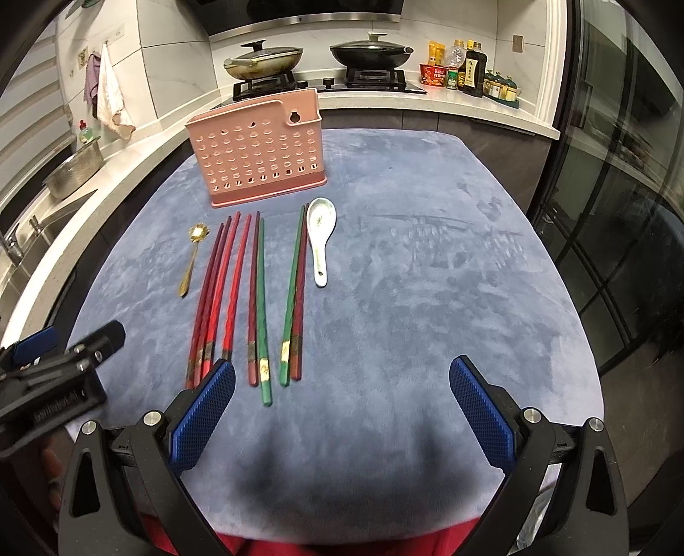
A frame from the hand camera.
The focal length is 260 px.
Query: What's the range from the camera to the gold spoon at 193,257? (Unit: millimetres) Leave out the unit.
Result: 304
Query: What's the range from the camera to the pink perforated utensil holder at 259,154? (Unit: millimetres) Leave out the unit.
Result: 320
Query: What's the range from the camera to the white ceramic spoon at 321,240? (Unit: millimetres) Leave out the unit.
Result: 302
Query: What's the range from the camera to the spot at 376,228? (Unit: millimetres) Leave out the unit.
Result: 318
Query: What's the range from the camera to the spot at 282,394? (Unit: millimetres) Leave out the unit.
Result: 200
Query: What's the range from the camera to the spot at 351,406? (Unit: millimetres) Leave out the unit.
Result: 192
